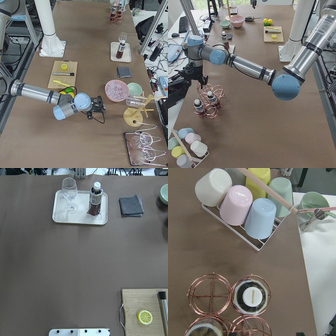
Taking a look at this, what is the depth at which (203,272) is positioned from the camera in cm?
45.5

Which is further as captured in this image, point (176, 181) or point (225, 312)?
point (176, 181)

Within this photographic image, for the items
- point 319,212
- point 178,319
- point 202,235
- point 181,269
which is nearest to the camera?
point 178,319

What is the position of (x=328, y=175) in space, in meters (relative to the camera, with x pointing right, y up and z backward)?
(0.828, 0.833, -1.754)

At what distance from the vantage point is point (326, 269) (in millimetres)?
658

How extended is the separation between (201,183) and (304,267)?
388 millimetres

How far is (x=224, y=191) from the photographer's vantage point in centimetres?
37.3

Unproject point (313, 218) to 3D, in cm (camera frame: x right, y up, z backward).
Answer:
(23.2, 12.5, -61.1)

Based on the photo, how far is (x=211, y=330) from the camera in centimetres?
28.9

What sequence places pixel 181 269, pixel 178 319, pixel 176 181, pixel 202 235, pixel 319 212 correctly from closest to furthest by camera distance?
pixel 178 319 < pixel 181 269 < pixel 202 235 < pixel 176 181 < pixel 319 212

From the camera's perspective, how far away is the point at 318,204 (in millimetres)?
706

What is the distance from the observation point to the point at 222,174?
1.216ft

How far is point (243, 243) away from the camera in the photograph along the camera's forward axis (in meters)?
0.51

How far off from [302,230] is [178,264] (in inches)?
19.46

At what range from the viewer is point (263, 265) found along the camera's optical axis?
499 mm

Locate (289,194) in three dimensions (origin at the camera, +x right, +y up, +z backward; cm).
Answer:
(9.3, 14.3, -40.5)

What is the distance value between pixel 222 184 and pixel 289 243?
0.28 meters

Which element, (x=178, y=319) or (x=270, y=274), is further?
(x=270, y=274)

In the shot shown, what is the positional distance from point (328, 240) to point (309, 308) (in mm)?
350

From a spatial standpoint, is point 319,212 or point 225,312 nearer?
point 225,312

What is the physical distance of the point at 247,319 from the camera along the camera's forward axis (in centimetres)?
44.2

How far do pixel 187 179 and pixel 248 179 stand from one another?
231 mm

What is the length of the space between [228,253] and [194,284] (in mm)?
127
